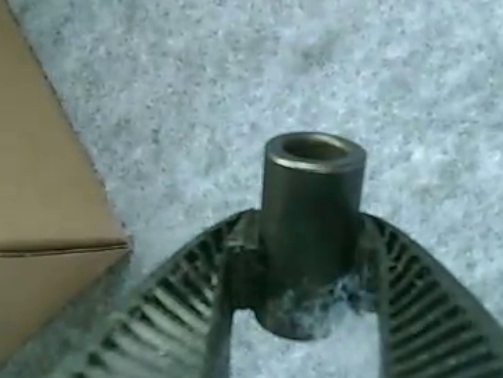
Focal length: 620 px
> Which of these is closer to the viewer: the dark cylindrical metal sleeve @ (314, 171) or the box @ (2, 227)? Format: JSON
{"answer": "dark cylindrical metal sleeve"}
